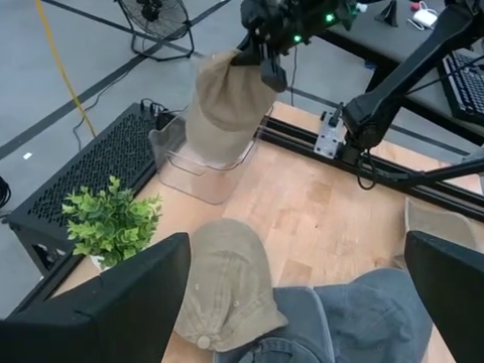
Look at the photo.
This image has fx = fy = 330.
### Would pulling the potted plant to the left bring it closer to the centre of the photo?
no

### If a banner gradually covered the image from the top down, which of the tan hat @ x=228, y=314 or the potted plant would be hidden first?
the potted plant

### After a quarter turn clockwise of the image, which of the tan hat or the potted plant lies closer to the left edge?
the tan hat

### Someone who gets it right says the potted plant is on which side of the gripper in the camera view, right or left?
left

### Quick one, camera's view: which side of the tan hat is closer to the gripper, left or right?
right

